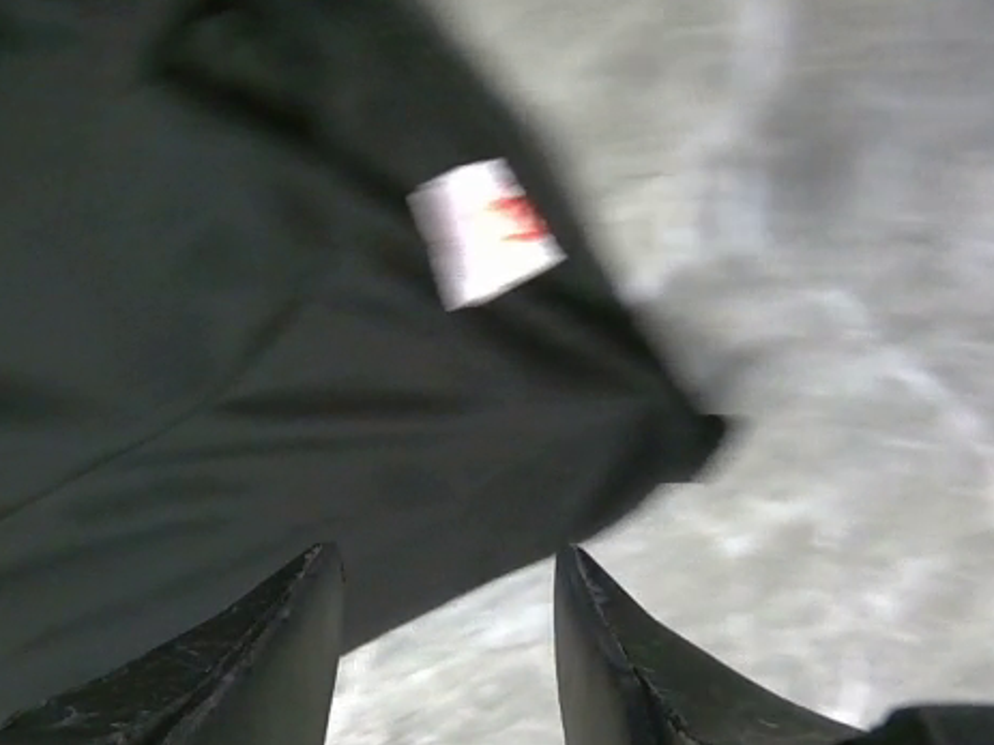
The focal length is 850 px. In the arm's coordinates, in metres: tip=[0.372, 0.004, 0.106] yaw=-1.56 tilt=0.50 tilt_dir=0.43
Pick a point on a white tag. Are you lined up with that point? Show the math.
White tag: pixel (486, 230)
Going straight down, the gripper lands at: (533, 392)
Offset right in the picture ≈ -0.013 m
Offset up in the picture ≈ 0.043 m
Picture right, in the arm's axes = (cos(yaw), sin(yaw)) = (cos(-1.56), sin(-1.56)) = (0.011, -1.000)
Picture up, in the arm's axes = (-sin(yaw), cos(yaw)) = (1.000, 0.011)
Move = offset right × picture right + offset up × picture up = -0.013 × (0.011, -1.000) + 0.043 × (1.000, 0.011) = (0.043, 0.013) m
Goal = tip + move = (0.372, 0.004) + (0.043, 0.013) = (0.415, 0.017) m
Length of the move = √(0.043² + 0.013²) = 0.045 m
Lined up (within 0.02 m)? 0.045 ≥ 0.02, so no
